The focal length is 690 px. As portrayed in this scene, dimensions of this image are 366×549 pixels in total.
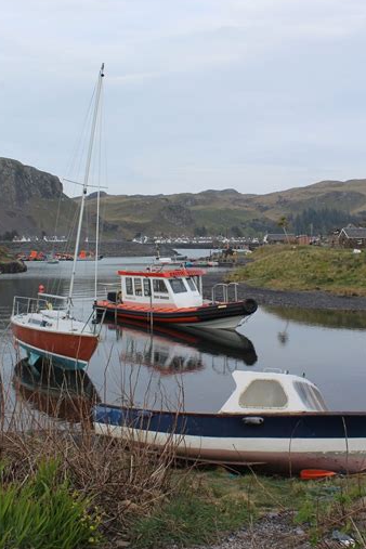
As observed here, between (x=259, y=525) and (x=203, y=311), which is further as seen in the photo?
(x=203, y=311)

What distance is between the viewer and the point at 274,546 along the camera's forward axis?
249 inches

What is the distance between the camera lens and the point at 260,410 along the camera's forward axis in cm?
1142

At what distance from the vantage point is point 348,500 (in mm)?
5599

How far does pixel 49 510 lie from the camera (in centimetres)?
583

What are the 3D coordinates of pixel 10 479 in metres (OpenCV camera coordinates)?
(-1.77, 2.10, 7.15)

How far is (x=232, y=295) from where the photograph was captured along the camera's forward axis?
53.1 meters

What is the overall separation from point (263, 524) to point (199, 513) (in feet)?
2.53

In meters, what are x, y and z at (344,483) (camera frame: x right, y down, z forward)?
(2.27, 2.93, 9.71)

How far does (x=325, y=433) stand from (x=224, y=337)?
23018mm

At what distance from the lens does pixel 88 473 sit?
7.00 m

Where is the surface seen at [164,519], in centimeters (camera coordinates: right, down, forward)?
(-18, 238, 679)

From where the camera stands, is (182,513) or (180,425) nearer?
(182,513)

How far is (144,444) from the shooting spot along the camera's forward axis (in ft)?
26.0

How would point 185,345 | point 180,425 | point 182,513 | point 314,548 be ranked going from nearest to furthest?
point 314,548, point 182,513, point 180,425, point 185,345

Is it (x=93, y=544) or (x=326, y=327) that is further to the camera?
(x=326, y=327)

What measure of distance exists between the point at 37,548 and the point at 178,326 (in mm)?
30046

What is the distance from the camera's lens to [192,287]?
124 feet

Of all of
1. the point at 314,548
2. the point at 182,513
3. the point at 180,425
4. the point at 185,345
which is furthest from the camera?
the point at 185,345

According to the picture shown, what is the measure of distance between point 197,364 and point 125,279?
45.5 feet

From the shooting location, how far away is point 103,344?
97.8ft

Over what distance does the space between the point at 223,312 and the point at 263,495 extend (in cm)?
2430

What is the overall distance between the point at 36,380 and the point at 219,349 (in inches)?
381
